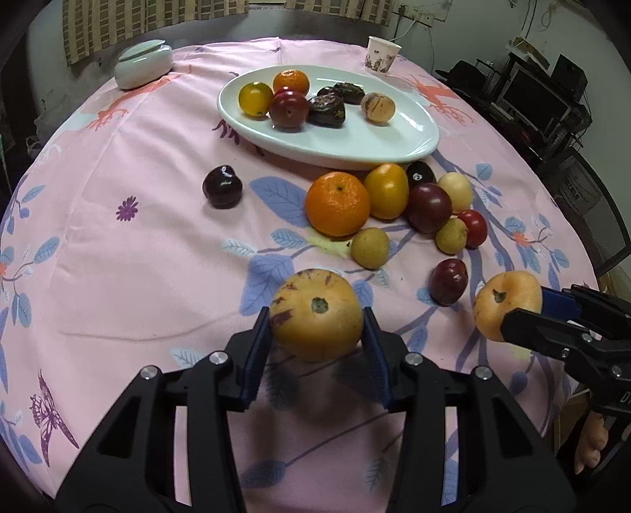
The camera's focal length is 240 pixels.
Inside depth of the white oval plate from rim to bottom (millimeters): 30
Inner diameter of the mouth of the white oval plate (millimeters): 248
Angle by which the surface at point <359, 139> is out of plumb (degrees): 89
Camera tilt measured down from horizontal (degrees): 59
